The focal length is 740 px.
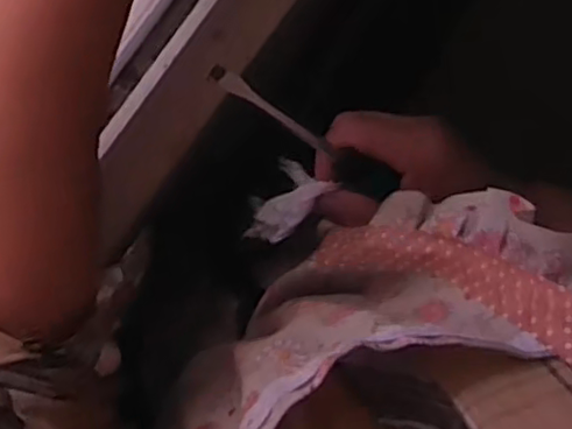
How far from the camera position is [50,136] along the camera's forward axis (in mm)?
279

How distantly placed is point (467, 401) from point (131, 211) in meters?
0.228

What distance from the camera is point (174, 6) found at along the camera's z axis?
412mm

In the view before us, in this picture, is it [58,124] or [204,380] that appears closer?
[58,124]

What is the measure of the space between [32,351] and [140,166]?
6.95 inches

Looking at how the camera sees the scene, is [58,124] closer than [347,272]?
Yes

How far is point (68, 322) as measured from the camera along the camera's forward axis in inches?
11.25

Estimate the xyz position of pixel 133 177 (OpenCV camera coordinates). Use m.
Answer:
(-0.087, -0.021, 0.428)

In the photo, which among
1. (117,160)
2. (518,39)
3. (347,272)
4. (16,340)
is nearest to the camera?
(16,340)

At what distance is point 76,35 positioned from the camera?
10.76 inches

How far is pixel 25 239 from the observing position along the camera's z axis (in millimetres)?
274

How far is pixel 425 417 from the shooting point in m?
0.278

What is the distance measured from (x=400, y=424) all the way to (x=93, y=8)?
0.190 metres

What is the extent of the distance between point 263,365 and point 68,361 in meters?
0.076

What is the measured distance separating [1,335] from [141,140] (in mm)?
186

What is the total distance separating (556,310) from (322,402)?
102 mm

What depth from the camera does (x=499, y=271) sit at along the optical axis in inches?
12.83

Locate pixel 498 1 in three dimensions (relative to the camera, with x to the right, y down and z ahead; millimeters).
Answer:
(444, -445, 1546)

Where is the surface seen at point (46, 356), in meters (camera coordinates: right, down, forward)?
(-0.088, 0.052, 0.276)

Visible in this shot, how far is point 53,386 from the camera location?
10.95 inches

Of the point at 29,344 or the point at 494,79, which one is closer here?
the point at 29,344

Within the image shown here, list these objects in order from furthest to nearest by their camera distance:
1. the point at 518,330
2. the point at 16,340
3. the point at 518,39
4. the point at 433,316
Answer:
the point at 518,39
the point at 433,316
the point at 518,330
the point at 16,340

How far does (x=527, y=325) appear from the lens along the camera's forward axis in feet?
0.997
